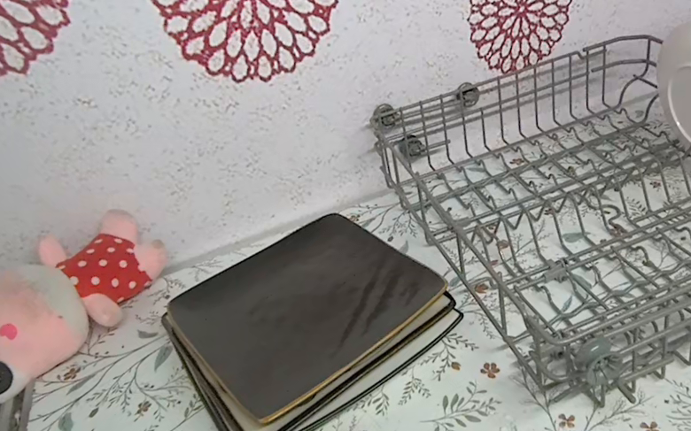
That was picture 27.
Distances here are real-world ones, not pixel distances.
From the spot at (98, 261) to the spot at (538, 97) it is 61 cm.
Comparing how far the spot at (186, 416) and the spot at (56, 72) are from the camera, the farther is the spot at (56, 72).
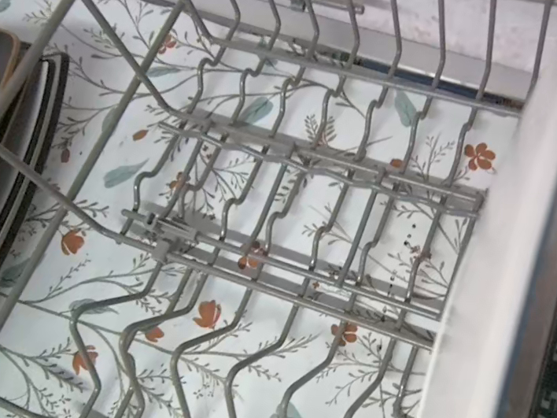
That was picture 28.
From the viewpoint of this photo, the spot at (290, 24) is 38 cm away.
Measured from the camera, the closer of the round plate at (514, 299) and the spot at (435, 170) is the round plate at (514, 299).
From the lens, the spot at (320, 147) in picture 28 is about 34 cm away.
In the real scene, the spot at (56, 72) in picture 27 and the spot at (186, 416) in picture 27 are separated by 36 cm, point to point.
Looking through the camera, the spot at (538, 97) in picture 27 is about 85 cm away.
